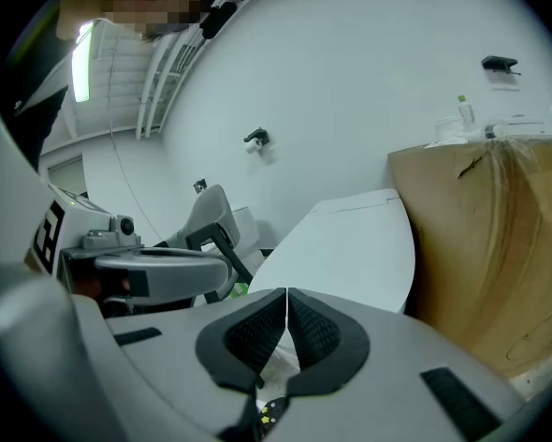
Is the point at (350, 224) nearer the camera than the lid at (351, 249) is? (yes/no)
No

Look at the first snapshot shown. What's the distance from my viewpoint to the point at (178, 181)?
219.9 centimetres

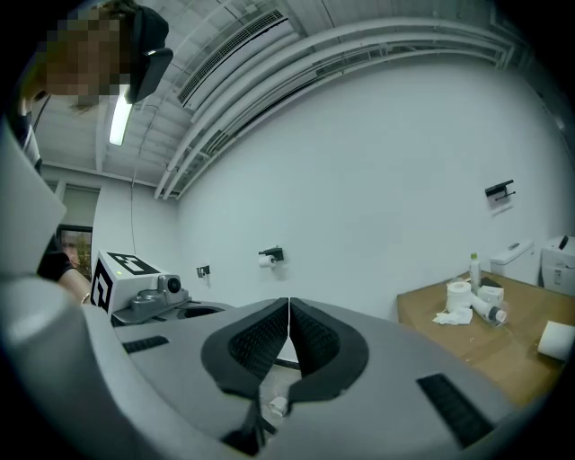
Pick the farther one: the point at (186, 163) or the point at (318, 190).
The point at (186, 163)

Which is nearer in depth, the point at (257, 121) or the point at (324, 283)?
The point at (324, 283)

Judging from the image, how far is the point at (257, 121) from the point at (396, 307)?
201.5 centimetres

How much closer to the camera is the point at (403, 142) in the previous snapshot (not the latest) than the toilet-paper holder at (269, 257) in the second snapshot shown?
47.1 centimetres

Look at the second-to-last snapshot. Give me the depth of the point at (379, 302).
15.3 centimetres

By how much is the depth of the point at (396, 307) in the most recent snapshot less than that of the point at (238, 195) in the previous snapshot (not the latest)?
79.1 centimetres

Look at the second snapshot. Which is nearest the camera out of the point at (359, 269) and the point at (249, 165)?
The point at (359, 269)

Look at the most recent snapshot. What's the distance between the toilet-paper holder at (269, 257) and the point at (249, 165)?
97.1 centimetres

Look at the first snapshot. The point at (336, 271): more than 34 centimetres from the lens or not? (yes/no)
No

